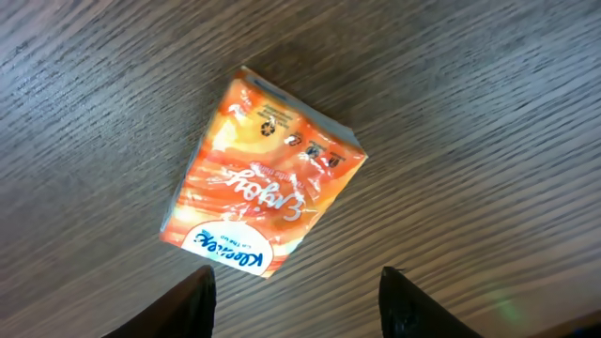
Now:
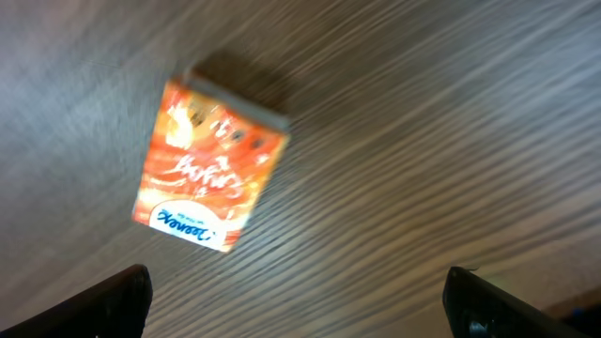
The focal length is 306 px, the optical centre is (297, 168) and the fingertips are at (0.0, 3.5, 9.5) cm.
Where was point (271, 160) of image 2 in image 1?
[344, 180]
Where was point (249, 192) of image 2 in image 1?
[309, 215]
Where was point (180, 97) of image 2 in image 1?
[250, 100]
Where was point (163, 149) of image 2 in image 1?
[216, 161]
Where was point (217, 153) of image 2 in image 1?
[282, 169]
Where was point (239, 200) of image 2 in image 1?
[297, 223]
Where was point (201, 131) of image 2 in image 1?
[269, 143]
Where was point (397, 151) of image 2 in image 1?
[457, 170]
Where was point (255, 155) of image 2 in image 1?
[327, 174]
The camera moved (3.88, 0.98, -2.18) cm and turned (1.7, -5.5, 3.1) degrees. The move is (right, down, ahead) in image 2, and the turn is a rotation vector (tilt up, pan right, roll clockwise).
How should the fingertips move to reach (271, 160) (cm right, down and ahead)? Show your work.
Same point in image 1: (344, 180)
Lens distortion: small
Corrected for the turn = (344, 180) rotated by (-1.7, 5.5, -3.1) degrees = (376, 186)
Parallax in x = 376 - 271 = 105 px
Pixels from centre = 376 - 297 = 79 px
Depth = (focal length * move right - pixels from centre * move ahead) / parallax = (306 * 3.88 - 79 * (-2.18)) / 105 = (1187.28 - (-172.22)) / 105 = 1359.5 / 105 = 12.9 cm
Right of the camera = (x - centre x) * depth / focal length = (271 - 297) * 12.9 / 306 = -1.1 cm
Down from the camera = (y - centre y) * depth / focal length = (160 - 168) * 12.9 / 306 = -0.3 cm
From the fingertips = (right, down, depth) - fingertips = (-1.1, -0.3, 12.9) - (0.0, 3.5, 9.5) = (-1.1, -3.8, 3.4) cm
Would closing now pinch that exact spot? no
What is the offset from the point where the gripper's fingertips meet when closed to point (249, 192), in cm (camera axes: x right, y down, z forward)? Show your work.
Same point in image 1: (309, 215)
Lens distortion: small
Corrected for the turn = (309, 215) rotated by (-1.7, 5.5, -3.1) degrees = (342, 223)
Parallax in x = 342 - 249 = 93 px
Pixels from centre = 342 - 297 = 45 px
Depth = (focal length * move right - pixels from centre * move ahead) / parallax = (306 * 3.88 - 45 * (-2.18)) / 93 = (1187.28 - (-98.1)) / 93 = 1285.38 / 93 = 13.8 cm
Right of the camera = (x - centre x) * depth / focal length = (249 - 297) * 13.8 / 306 = -2.2 cm
Down from the camera = (y - centre y) * depth / focal length = (192 - 168) * 13.8 / 306 = 1.1 cm
From the fingertips = (right, down, depth) - fingertips = (-2.2, 1.1, 13.8) - (0.0, 3.5, 9.5) = (-2.2, -2.4, 4.3) cm
Would closing now pinch that exact spot? no
